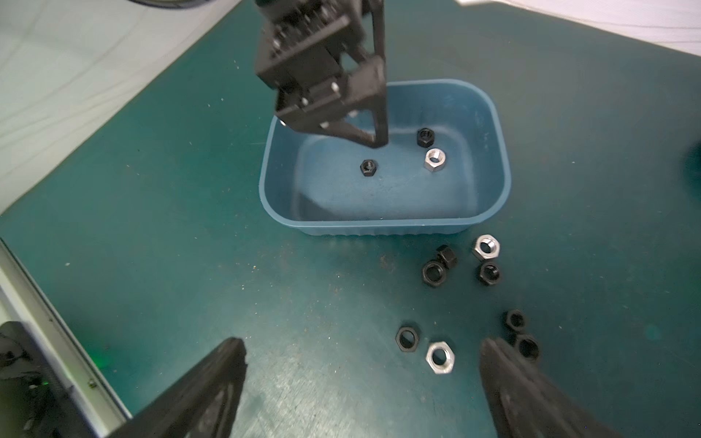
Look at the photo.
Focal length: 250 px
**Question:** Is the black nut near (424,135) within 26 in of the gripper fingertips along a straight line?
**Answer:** yep

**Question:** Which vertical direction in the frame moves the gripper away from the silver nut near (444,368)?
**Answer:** up

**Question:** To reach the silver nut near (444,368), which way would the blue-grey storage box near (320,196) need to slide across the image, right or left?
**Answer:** right

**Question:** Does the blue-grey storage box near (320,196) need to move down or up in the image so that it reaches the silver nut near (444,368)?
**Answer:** down

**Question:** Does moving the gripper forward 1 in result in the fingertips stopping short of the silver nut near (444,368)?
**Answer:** yep

